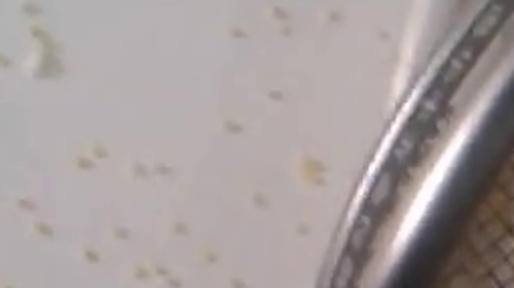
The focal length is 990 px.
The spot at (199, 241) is 0 mm above the table.
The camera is 159 mm above the table.
